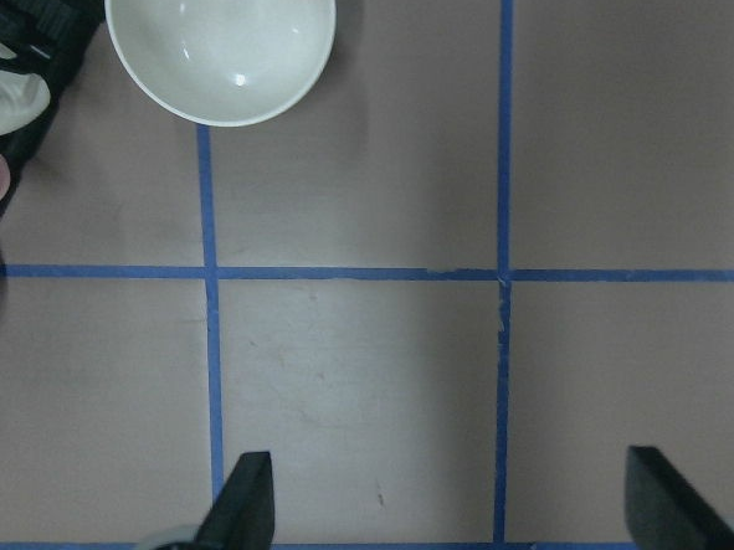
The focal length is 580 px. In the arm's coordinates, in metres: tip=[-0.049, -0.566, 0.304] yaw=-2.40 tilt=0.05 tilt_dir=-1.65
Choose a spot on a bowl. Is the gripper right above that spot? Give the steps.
Bowl: pixel (221, 35)
Spot straight below the gripper: (405, 294)
Offset right in the image ≈ -0.136 m
Offset up in the image ≈ 0.206 m
Image right, in the arm's axes = (cos(yaw), sin(yaw)) = (cos(-2.40), sin(-2.40)) = (-0.737, -0.675)
Image up, in the arm's axes = (-sin(yaw), cos(yaw)) = (0.675, -0.737)
Move = offset right * image right + offset up * image up = -0.136 * (-0.737, -0.675) + 0.206 * (0.675, -0.737) = (0.239, -0.060) m
New position = tip + move = (-0.049, -0.566) + (0.239, -0.060) = (0.190, -0.626) m
Distance to move = sqrt(0.239^2 + (-0.060)^2) = 0.246 m
Lined up (within 0.02 m)? 0.246 >= 0.02, so no
